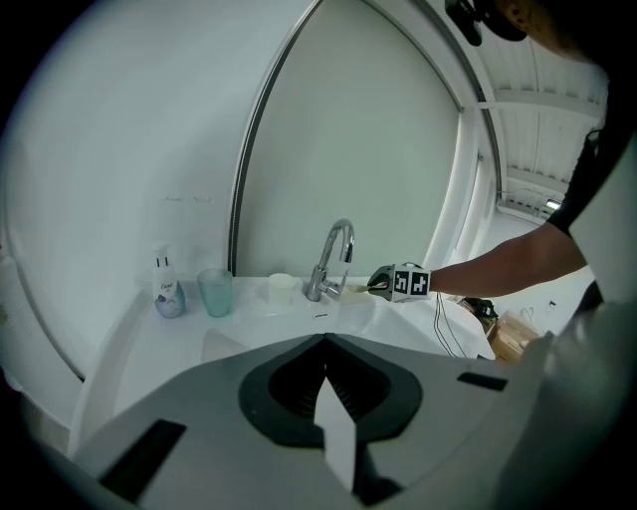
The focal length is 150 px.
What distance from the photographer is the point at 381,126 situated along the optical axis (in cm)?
57.9

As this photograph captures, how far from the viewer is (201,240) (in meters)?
0.312

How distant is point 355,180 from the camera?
636mm

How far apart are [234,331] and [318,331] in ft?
0.789

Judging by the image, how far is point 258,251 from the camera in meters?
0.552

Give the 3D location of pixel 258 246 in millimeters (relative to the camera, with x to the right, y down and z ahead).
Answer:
(-236, -38, 546)

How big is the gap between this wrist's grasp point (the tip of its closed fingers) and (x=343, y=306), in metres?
0.385

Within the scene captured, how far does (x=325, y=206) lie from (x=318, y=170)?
14.9 centimetres

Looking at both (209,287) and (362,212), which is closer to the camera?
(209,287)

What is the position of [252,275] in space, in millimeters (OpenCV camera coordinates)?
(-274, 76, 573)

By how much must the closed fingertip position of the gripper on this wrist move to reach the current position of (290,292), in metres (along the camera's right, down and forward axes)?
(-0.086, 0.039, 0.267)

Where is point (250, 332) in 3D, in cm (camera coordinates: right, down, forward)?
(-17.2, 18.6, 32.8)

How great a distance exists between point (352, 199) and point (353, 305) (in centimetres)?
46.8

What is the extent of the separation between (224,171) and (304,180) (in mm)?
311

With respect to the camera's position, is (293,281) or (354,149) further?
(354,149)

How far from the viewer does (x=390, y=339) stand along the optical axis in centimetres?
49.1

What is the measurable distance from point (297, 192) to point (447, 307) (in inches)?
68.28

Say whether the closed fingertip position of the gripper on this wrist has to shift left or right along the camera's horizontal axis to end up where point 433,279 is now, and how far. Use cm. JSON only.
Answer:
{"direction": "right", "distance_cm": 28.8}

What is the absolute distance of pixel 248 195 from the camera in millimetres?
465

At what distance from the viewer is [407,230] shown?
3.203ft

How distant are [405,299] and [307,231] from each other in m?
0.444

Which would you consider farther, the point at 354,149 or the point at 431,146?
the point at 431,146

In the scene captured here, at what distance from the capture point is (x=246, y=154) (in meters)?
0.410

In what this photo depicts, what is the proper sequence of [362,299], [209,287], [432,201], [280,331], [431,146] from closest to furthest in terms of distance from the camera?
[209,287], [280,331], [362,299], [431,146], [432,201]

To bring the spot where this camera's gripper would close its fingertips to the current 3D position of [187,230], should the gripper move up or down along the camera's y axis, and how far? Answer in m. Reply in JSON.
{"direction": "up", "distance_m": 0.115}

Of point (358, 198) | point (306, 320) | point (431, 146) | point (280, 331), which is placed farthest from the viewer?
point (431, 146)

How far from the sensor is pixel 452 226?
1.106 meters
